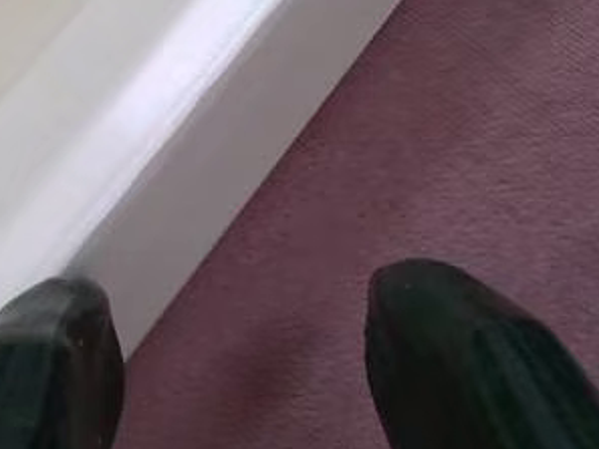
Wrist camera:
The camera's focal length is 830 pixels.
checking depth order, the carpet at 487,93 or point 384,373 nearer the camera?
Point 384,373.

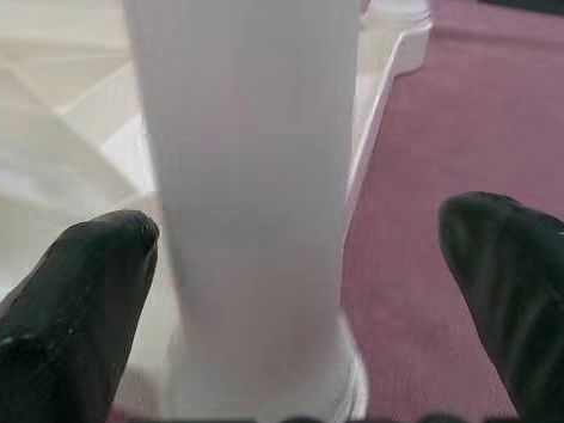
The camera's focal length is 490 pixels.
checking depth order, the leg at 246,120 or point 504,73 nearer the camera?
The leg at 246,120.

